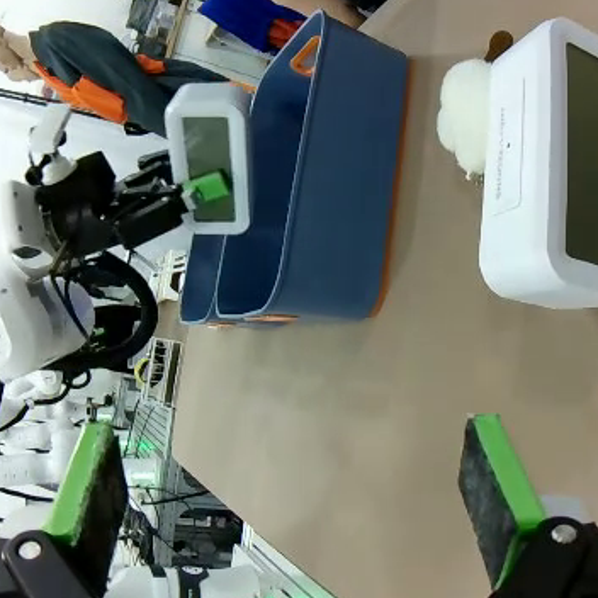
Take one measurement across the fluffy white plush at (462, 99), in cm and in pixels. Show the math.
Physical span: about 7.2 cm
Endpoints: (461, 167), (464, 61)
Span in pixels = sqrt((464 - 461)^2 + (167 - 61)^2) = 106 px
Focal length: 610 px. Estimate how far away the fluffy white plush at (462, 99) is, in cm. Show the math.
Depth = focal length * physical span / span in pixels = 610 * 7.2 / 106 = 41.4 cm
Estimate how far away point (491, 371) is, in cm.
37.0
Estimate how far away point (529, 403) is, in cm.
33.4
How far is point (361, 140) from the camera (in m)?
0.516
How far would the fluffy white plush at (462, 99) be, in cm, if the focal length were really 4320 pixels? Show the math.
Depth = focal length * physical span / span in pixels = 4320 * 7.2 / 106 = 293.4 cm
